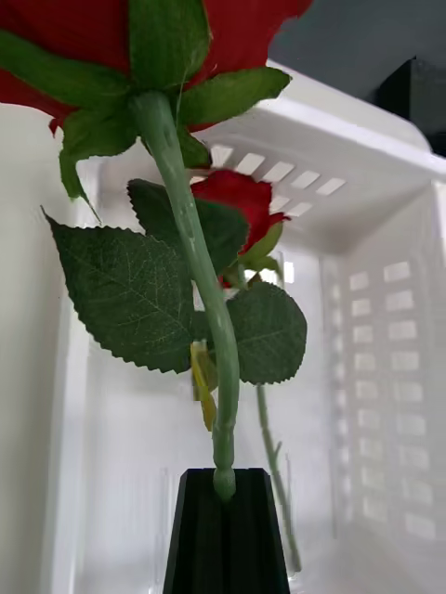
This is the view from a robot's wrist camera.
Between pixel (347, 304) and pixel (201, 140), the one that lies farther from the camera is pixel (347, 304).
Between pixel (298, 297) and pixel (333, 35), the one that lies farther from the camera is pixel (333, 35).
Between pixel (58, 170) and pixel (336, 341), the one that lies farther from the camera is pixel (336, 341).
